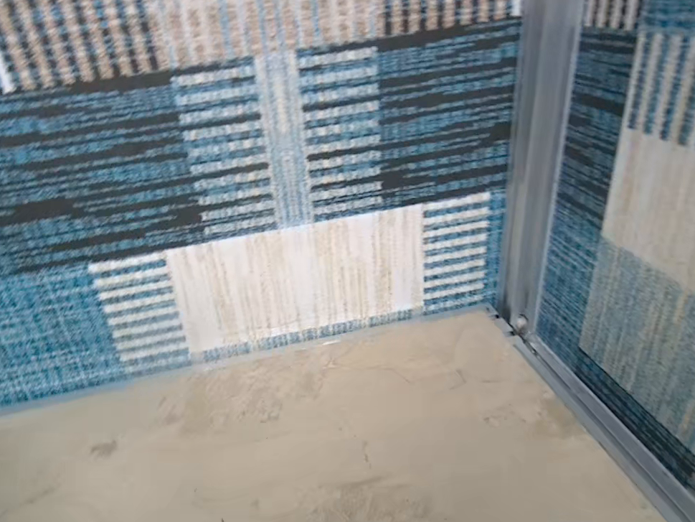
more remote of the spot at (519, 335) and the spot at (616, 403): The spot at (519, 335)
depth to the spot at (110, 148): 0.404m
the spot at (516, 373) depth estimate: 0.428m
camera range to the spot at (305, 21): 0.404m
the spot at (16, 57) z-depth: 0.361m
